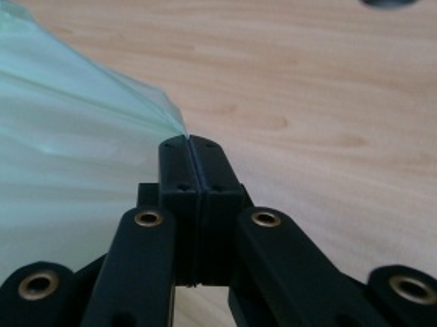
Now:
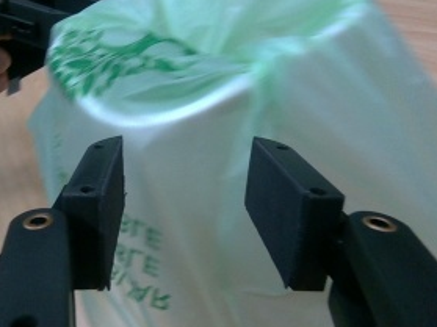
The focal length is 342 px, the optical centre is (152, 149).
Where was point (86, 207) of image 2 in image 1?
on the gripper
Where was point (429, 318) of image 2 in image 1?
on the gripper
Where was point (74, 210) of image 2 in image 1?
on the gripper
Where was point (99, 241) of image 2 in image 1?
on the gripper
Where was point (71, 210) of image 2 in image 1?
on the gripper
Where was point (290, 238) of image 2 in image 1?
on the gripper
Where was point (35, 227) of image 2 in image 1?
on the gripper
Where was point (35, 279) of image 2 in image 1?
on the gripper
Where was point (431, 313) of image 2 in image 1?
on the gripper
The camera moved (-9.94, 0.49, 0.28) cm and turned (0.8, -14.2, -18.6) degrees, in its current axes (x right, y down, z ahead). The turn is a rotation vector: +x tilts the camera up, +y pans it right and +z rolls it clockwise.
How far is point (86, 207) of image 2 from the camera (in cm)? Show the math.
Same point in image 1: it moves with the camera, so can't triangulate
Depth by eye: about 7.2 cm
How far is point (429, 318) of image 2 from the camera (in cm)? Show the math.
Same point in image 1: it moves with the camera, so can't triangulate
Depth by eye: about 4.7 cm
